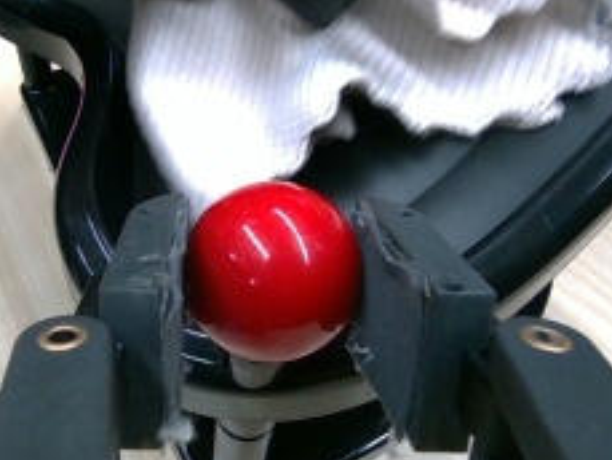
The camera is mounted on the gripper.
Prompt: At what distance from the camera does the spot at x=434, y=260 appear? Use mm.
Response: The spot at x=434, y=260 sits about 81 mm away.

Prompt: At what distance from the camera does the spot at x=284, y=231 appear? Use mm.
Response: The spot at x=284, y=231 sits about 89 mm away.

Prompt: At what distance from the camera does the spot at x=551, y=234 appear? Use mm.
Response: The spot at x=551, y=234 sits about 111 mm away.

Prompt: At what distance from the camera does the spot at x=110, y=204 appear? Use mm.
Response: The spot at x=110, y=204 sits about 151 mm away.

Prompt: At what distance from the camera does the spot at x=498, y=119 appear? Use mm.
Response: The spot at x=498, y=119 sits about 142 mm away.

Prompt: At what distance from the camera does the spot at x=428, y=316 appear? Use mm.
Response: The spot at x=428, y=316 sits about 74 mm away.

